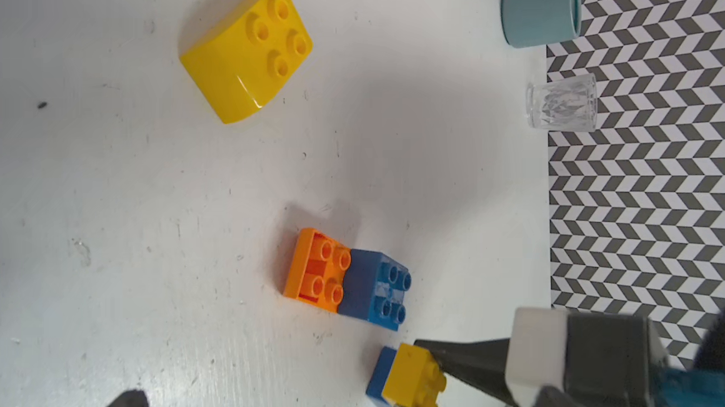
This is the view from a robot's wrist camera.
To be in line with the small blue brick at pixel (376, 284), the fingertips should slide 3 cm to the right.
The orange brick at pixel (322, 256) sits 11 cm from the gripper's fingertips.
